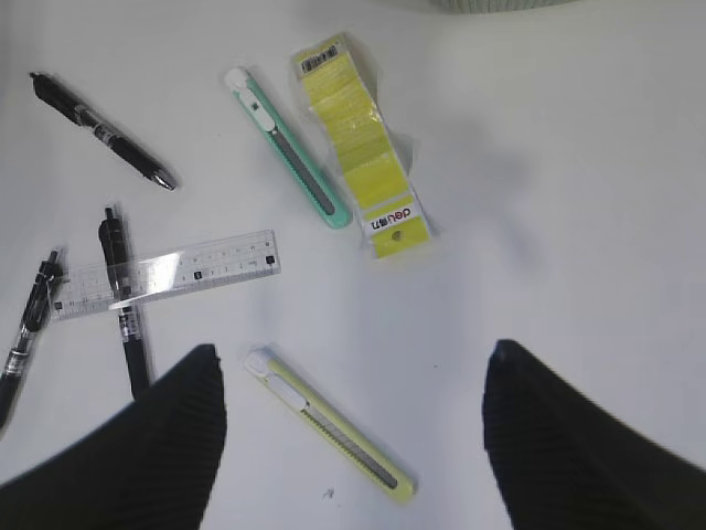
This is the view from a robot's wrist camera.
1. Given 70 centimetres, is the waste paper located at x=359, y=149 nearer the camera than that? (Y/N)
Y
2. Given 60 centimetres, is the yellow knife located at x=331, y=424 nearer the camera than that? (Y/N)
Y
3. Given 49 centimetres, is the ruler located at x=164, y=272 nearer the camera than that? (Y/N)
Y
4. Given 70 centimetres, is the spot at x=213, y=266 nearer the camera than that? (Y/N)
Y
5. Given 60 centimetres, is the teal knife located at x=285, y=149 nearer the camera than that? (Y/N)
Y
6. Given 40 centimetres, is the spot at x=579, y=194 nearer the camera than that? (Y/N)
Y
